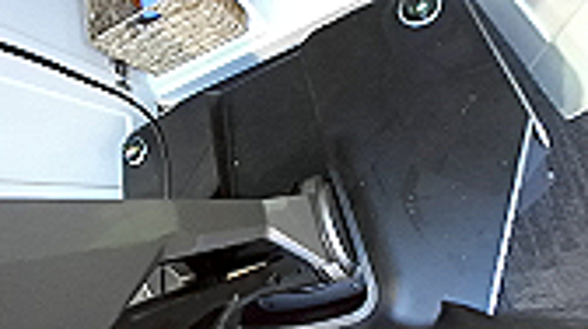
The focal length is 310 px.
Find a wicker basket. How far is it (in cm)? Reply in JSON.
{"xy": [197, 26], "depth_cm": 68.1}
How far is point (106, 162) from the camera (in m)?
0.671
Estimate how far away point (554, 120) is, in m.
0.554
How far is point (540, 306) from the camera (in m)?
0.543
